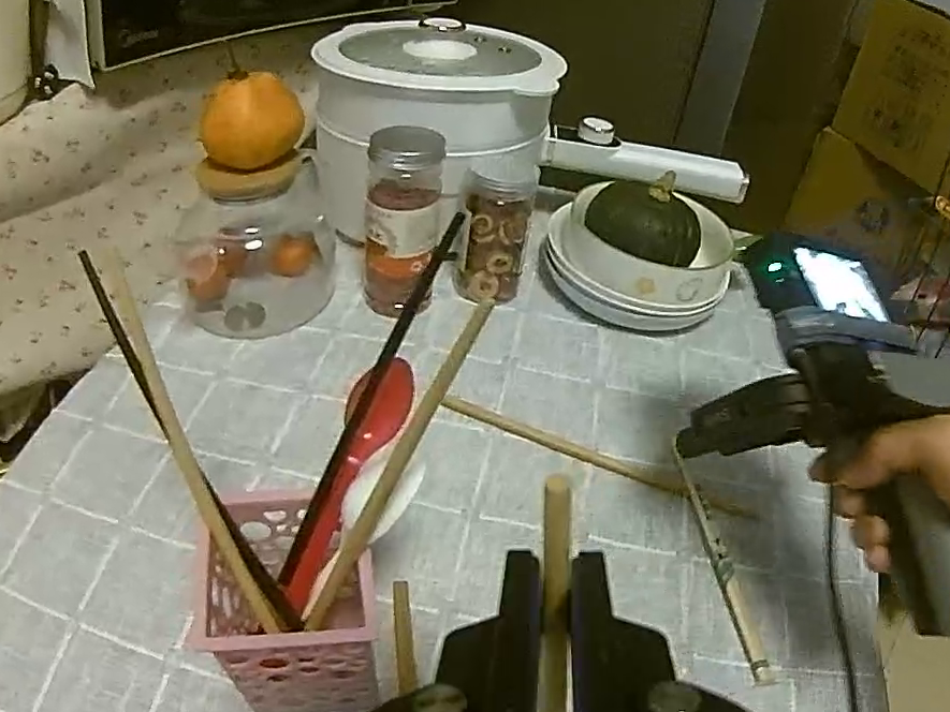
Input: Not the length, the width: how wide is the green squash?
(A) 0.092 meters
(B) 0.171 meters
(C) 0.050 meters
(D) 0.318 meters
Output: A
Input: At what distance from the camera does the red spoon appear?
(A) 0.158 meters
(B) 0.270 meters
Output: B
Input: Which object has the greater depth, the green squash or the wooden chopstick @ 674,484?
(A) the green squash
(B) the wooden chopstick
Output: A
